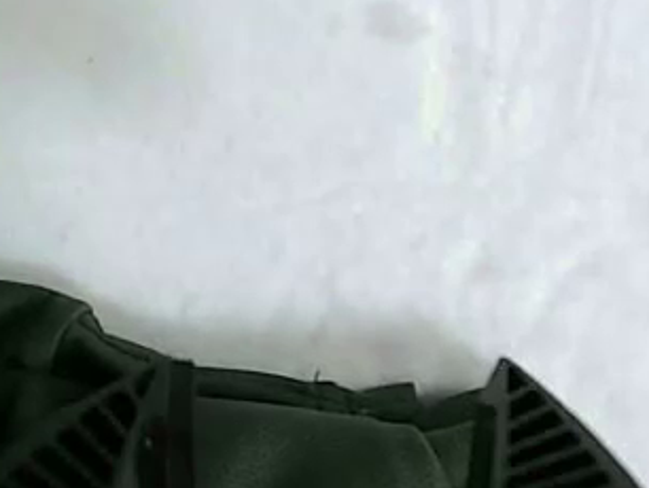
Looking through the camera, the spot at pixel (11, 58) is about 8 in away.
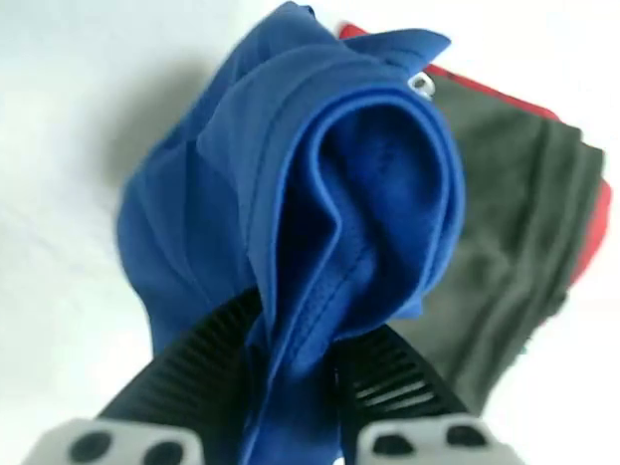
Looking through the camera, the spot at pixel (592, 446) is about 13 in away.
